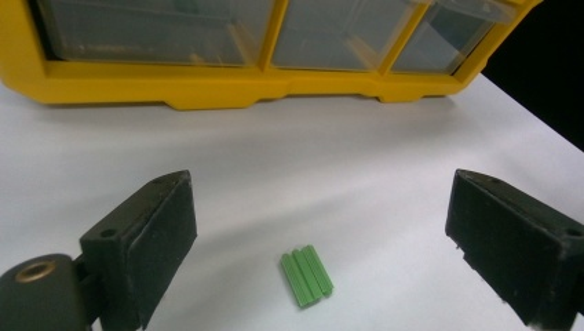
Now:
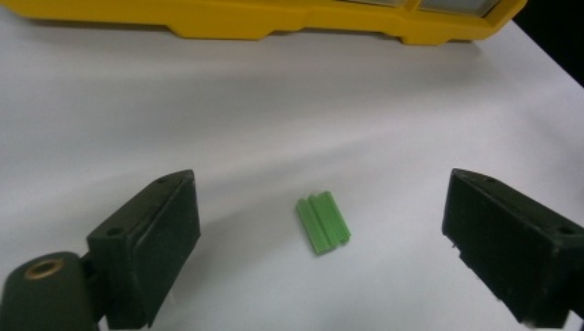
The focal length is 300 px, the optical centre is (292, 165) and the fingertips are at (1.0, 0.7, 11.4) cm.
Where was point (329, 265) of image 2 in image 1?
[313, 318]
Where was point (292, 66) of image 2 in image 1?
[277, 129]
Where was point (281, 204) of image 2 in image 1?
[266, 260]
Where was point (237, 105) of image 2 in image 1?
[226, 167]
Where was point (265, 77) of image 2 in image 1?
[252, 141]
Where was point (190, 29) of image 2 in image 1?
[184, 103]
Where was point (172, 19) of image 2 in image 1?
[168, 96]
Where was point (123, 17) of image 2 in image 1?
[126, 97]
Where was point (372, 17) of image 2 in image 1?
[348, 82]
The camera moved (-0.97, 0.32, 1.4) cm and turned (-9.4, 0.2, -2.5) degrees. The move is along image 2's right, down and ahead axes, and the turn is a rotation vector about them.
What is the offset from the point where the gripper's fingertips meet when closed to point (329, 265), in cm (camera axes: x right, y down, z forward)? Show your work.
Same point in image 1: (313, 318)
Lens distortion: small
With the camera's turn undone = (313, 318) rotated by (9.4, -0.2, 2.5) degrees = (305, 261)
Shift in x = 305 - 329 = -24 px
Pixels from centre = 305 - 292 = 13 px
Depth = (focal length * move right - pixels from centre * move ahead) / shift = (300 * (-0.97) - 13 * 1.4) / (-24) = (-291 - 18.2) / (-24) = -309.2 / (-24) = 12.9 cm
Right of the camera = (x - centre x) * depth / focal length = (329 - 292) * 12.9 / 300 = 1.6 cm
Down from the camera = (y - centre y) * depth / focal length = (265 - 165) * 12.9 / 300 = 4.3 cm
Offset = (right, down, depth) - fingertips = (1.6, 4.3, 12.9) - (1.0, 0.7, 11.4) = (0.6, 3.6, 1.5) cm
Between the fingers? no
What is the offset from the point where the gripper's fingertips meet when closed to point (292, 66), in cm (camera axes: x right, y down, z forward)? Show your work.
Same point in image 1: (277, 129)
Lens distortion: small
With the camera's turn undone = (277, 129) rotated by (9.4, -0.2, 2.5) degrees = (278, 77)
Shift in x = 278 - 292 = -14 px
Pixels from centre = 278 - 292 = -14 px
Depth = (focal length * move right - pixels from centre * move ahead) / shift = (300 * (-0.97) - (-14) * 1.4) / (-14) = (-291 - (-19.6)) / (-14) = -271.4 / (-14) = 19.4 cm
Right of the camera = (x - centre x) * depth / focal length = (292 - 292) * 19.4 / 300 = 0.0 cm
Down from the camera = (y - centre y) * depth / focal length = (66 - 165) * 19.4 / 300 = -6.4 cm
Offset = (right, down, depth) - fingertips = (0.0, -6.4, 19.4) - (1.0, 0.7, 11.4) = (-1.0, -7.1, 8.0) cm
Between the fingers? no
